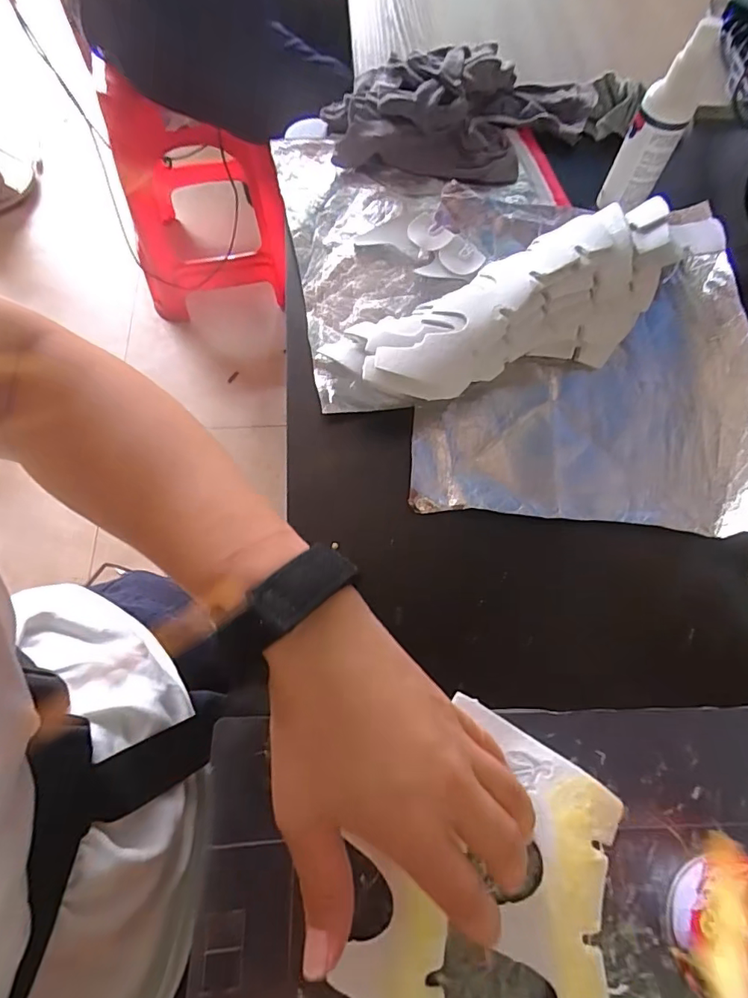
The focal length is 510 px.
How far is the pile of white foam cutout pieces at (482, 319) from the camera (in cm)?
35.5
